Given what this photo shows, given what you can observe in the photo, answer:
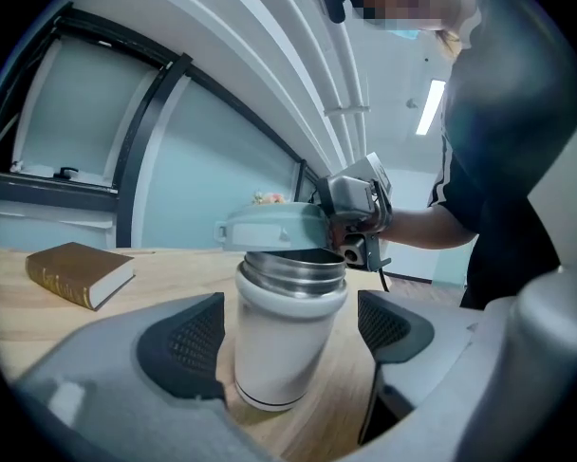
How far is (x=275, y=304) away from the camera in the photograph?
7.4 cm

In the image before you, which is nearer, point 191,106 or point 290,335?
point 290,335

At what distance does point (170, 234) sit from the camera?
74.6 cm

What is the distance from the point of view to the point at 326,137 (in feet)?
5.050

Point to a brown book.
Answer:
(79,270)

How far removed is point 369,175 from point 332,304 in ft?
0.534

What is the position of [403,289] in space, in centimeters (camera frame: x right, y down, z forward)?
(214.6, 112.4, 214.8)

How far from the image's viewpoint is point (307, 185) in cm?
232.8

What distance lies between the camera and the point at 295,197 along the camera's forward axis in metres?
1.925

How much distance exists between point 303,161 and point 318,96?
3.017ft

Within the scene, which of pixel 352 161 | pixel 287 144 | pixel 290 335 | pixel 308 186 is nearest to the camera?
pixel 290 335

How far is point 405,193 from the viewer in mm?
2655

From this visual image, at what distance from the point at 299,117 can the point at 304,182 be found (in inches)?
45.31

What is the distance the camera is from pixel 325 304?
0.078m

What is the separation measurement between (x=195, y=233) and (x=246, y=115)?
3.422 ft

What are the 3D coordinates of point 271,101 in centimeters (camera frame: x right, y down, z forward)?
(-13.0, -97.4, 84.3)

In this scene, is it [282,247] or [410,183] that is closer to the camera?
[282,247]

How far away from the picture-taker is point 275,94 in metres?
0.773

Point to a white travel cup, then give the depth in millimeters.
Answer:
(289,349), 79 millimeters
